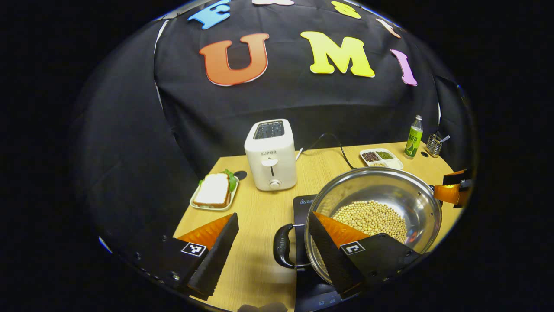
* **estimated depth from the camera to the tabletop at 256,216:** 11.8 in
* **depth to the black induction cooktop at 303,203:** 10.7 in
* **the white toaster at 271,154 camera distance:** 11.8 in
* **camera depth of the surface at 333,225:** 4.2 in
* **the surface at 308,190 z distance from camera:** 14.3 in
